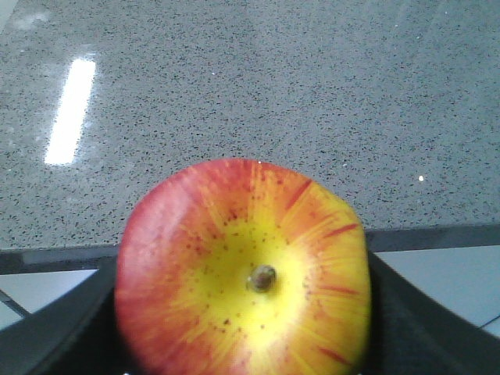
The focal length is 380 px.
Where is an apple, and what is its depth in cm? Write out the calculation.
Location: (244, 279)
Opposite edges: (117, 266), (367, 266)
Size in pixels = 367 - 117 = 250 px
Physical size ≈ 5.7 cm
Depth = focal length · physical size / size in pixels = 380 · 5.7 / 250 = 8.7 cm
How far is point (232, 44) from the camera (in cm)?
45.3
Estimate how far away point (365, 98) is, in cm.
40.2
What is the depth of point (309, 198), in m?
0.10
